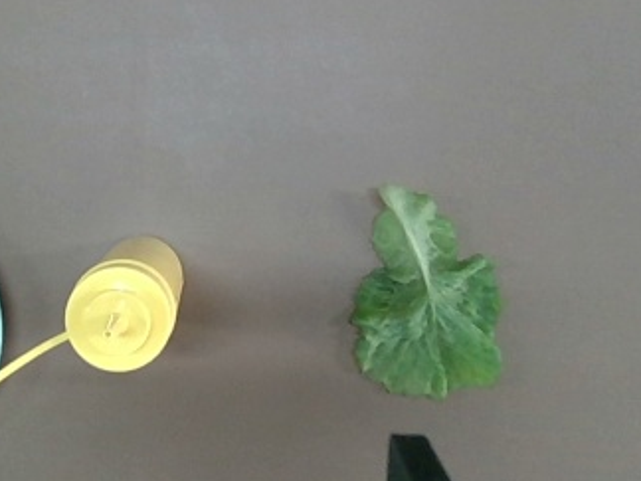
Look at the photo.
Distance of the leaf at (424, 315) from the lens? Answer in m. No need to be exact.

0.59 meters.

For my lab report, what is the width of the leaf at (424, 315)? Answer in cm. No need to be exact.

11 centimeters.

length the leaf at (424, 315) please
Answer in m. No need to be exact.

0.16 meters.

